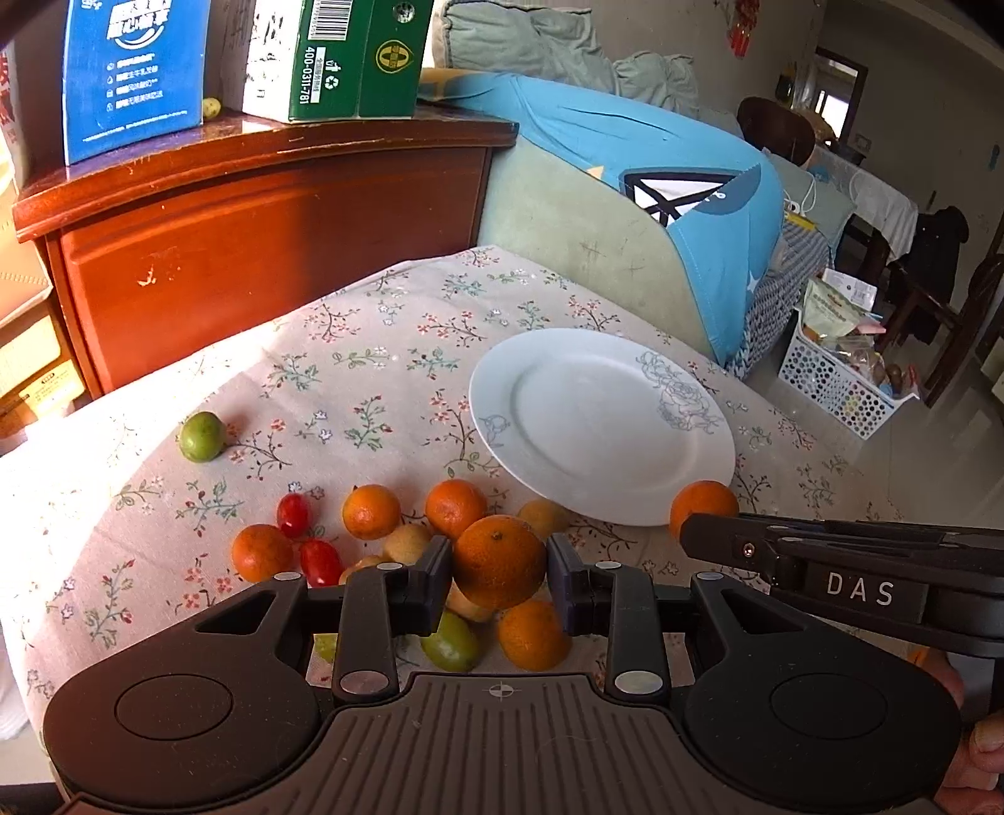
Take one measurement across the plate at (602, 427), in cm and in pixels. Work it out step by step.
Physical size ≈ 20.2 cm
Edge pixels: (475, 364), (725, 485)
Size in the image = √((725 − 475)² + (485 − 364)²) = 278 px
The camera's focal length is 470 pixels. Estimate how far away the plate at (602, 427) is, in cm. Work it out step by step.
Distance = focal length × physical size ÷ size in the image = 470 × 20.2 ÷ 278 = 34.2 cm
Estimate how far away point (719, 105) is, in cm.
145.9
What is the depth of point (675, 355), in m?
0.42
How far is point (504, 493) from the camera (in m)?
0.29
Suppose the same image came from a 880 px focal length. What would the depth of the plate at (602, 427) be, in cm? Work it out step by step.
Distance = focal length × physical size ÷ size in the image = 880 × 20.2 ÷ 278 = 63.9 cm
